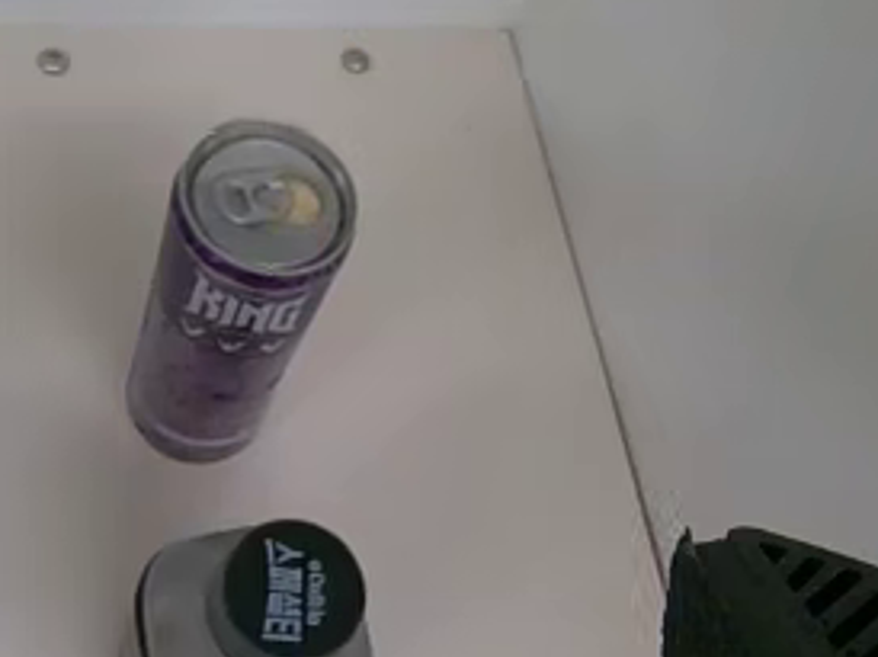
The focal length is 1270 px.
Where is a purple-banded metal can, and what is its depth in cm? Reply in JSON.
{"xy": [264, 203], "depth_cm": 37.9}
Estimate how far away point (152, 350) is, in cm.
44.7
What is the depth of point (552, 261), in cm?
58.5
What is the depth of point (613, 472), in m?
0.554
